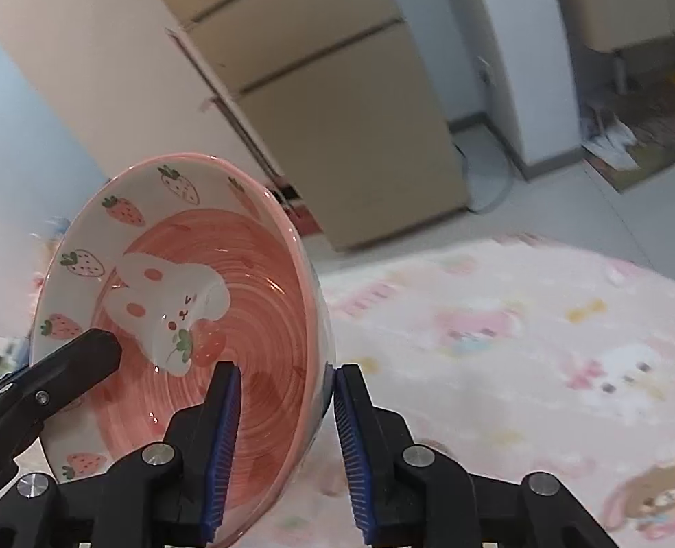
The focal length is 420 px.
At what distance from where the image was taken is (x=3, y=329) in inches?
79.60

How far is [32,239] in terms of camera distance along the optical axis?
2412mm

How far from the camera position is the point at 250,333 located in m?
0.150

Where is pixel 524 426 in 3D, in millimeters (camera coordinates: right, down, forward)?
(134, 107, 263)

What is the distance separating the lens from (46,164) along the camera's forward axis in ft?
8.667

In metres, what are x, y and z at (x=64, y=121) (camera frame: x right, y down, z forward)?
(-1.217, -0.701, 1.526)

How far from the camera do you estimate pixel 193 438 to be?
8.4cm

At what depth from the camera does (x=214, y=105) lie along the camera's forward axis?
1.296m

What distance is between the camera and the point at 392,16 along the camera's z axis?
3.019 ft

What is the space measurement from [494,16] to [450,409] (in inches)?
44.30

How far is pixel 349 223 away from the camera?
1.422 meters

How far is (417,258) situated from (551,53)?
3.563 ft

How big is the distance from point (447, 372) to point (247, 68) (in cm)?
98.2

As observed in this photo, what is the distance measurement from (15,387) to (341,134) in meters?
1.154

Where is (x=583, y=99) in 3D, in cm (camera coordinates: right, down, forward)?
(108.8, -73.0, 148.5)

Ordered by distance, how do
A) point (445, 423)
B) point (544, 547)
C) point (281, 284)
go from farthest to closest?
1. point (445, 423)
2. point (281, 284)
3. point (544, 547)

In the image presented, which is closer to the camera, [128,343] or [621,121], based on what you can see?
[128,343]

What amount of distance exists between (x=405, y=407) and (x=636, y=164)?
56.05 inches

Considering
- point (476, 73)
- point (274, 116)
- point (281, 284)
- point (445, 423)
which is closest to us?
point (281, 284)

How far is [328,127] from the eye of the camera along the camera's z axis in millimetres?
1153

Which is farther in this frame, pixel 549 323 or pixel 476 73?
pixel 476 73

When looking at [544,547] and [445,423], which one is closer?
[544,547]

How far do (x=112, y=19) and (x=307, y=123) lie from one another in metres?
0.946
